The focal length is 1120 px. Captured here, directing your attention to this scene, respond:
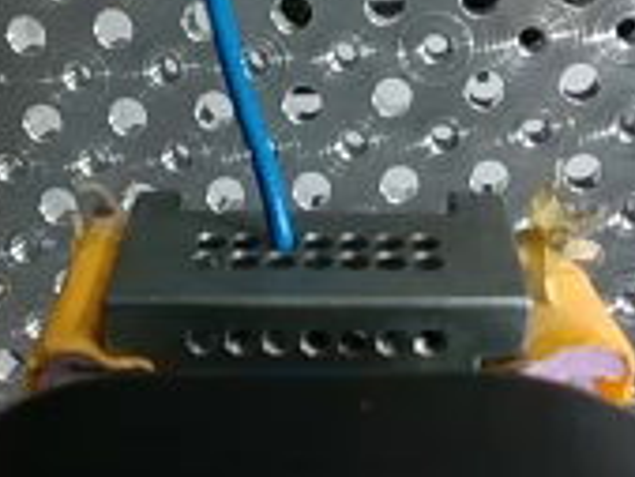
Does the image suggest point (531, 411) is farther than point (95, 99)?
No

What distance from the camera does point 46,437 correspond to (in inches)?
3.20

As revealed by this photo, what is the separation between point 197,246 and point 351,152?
0.440ft

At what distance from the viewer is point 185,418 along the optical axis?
0.272ft

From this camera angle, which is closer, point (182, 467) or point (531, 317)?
point (182, 467)

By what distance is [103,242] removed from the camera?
128 mm

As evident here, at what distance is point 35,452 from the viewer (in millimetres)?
80

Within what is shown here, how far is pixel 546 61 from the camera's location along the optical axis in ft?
0.788

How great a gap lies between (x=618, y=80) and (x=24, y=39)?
0.131 metres

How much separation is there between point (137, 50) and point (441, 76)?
6.8cm

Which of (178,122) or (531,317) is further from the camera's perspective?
(178,122)

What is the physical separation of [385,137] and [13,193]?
0.292ft

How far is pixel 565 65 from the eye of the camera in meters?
0.240

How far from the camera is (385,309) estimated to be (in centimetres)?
11.1

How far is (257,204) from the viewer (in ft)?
0.855

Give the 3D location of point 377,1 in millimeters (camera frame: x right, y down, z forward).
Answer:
(13, -51, 240)

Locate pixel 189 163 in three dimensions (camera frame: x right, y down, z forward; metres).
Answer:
(-0.029, -0.017, 0.258)

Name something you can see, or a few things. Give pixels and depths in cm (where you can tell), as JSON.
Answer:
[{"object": "blue cable", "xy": [216, 13]}, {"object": "black connector", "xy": [309, 291], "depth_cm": 11.3}]
